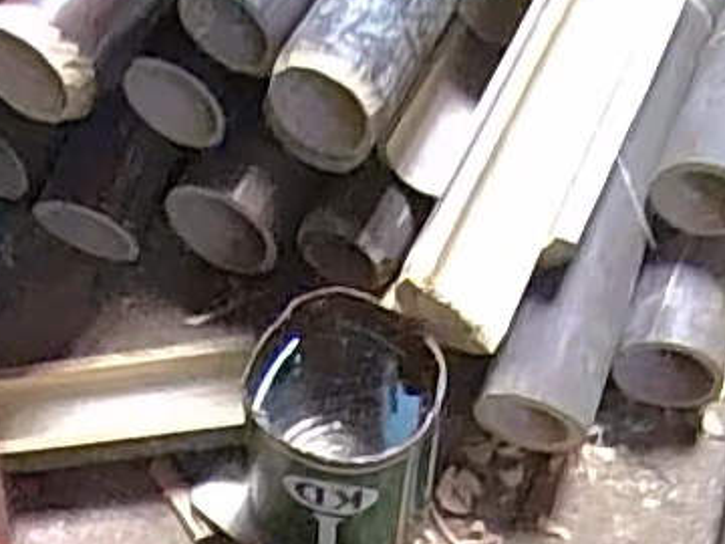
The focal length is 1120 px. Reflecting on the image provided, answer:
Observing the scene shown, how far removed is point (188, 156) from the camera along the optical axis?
2.310ft

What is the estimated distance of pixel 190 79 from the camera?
66.7cm

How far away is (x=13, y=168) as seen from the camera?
717 mm

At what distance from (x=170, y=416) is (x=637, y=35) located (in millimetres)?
367

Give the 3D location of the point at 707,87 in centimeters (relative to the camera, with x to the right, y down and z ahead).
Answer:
(20.2, -10.7, 65.3)

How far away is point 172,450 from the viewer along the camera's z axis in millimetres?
633

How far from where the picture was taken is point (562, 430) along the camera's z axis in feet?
1.95

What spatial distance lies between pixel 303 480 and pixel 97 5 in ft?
0.80

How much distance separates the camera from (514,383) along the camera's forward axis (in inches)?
22.83

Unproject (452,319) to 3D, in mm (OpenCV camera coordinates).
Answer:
(46, 24, 570)

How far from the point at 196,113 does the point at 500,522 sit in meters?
0.30

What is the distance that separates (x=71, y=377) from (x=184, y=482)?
0.09m

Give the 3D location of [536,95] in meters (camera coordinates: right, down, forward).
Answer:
(0.100, -0.099, 0.641)

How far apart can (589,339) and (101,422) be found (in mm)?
289

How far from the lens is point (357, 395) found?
23.44 inches

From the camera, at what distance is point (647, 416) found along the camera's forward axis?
0.67 meters

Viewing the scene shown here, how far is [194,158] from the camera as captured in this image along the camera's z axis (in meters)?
0.70
